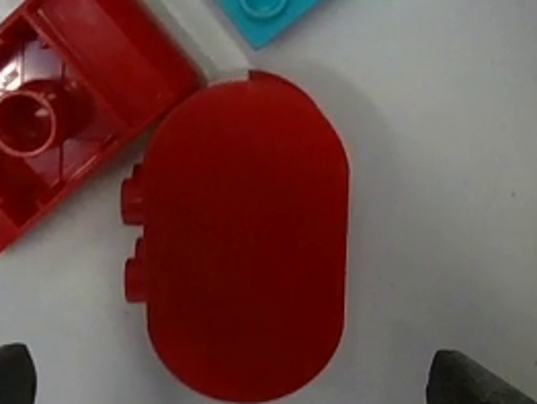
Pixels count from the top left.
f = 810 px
Could you tell me how long the rounded red brick seen at (244, 232) is in the real world in centimeters? Answer in JSON.

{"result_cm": 6.4}

What's the minimum gripper opening that fits around the rounded red brick seen at (244, 232) in centimeters? Answer in JSON.

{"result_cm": 4.0}

How far does the overturned red brick seen at (37, 107) lie from the point of view of this shot in centimeters? Answer in JSON.

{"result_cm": 15.9}

Depth reading at the rounded red brick seen at (244, 232) in centimeters? Answer in JSON.

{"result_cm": 15.4}

